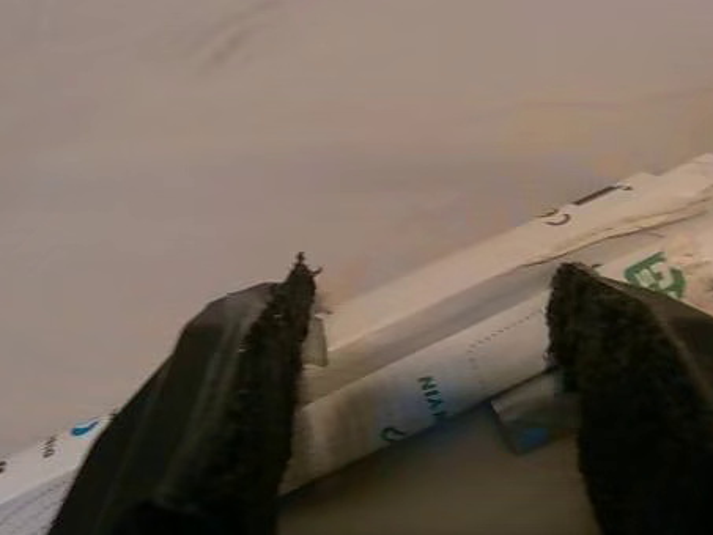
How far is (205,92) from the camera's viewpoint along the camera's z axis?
139 mm

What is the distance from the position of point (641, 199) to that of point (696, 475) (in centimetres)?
5.3

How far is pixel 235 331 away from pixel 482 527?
0.054m

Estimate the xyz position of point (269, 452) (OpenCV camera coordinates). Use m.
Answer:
(-0.010, 0.022, 0.077)

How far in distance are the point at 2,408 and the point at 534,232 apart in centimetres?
9.8

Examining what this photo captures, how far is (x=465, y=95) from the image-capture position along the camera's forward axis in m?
0.128

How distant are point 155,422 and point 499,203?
0.080 metres

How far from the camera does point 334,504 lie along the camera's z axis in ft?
0.342

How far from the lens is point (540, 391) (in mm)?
103

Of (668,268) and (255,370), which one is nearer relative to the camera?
(255,370)

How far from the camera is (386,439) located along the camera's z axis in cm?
10.3

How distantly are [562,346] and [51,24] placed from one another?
0.138 m

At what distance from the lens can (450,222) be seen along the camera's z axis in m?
0.122

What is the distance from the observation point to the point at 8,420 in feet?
0.375

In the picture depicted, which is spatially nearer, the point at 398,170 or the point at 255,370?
the point at 255,370

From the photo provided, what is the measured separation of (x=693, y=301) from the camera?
0.351ft

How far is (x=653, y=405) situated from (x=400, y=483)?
4.7cm

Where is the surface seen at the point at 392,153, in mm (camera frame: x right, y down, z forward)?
(7, -23, 126)

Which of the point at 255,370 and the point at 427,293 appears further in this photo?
the point at 427,293

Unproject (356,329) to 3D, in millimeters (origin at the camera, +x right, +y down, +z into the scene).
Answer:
(0, 10, 102)

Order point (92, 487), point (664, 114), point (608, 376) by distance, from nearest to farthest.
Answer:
point (92, 487) → point (608, 376) → point (664, 114)

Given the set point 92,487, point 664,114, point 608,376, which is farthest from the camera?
point 664,114

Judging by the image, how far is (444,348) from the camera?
101 mm
